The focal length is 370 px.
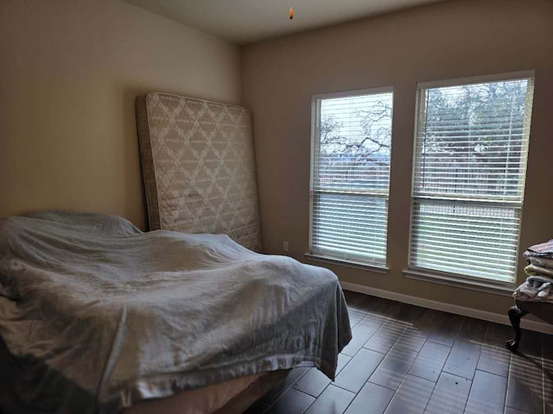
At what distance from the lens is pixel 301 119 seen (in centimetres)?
393

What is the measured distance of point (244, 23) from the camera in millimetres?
3590

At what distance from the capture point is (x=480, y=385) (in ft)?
7.29

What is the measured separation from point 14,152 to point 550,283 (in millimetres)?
3712

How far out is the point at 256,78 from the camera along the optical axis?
4.21 meters

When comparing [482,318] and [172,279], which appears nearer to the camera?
[172,279]

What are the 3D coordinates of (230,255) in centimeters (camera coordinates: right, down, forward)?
(-31, 33, 247)

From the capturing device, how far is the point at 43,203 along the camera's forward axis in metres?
2.70

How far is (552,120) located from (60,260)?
3.58m

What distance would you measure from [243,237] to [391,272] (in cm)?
163

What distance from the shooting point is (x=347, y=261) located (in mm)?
3828

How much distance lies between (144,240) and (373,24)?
9.21 feet

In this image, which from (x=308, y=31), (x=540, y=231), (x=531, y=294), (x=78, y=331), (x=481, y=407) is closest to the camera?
(x=78, y=331)

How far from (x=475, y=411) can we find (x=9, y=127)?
3.38 metres

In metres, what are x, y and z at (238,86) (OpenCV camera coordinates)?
(-0.44, -1.42, 4.30)

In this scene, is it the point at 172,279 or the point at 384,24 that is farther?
the point at 384,24

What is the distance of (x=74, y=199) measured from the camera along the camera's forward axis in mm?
2871

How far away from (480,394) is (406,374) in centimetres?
42

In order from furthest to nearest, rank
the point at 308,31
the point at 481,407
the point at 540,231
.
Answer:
1. the point at 308,31
2. the point at 540,231
3. the point at 481,407

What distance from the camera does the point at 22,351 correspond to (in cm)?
151

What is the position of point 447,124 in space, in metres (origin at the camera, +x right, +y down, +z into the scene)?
(1.48, -0.71, 3.16)

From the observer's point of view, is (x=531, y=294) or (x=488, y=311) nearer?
(x=531, y=294)

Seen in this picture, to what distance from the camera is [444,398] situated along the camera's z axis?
2.12m
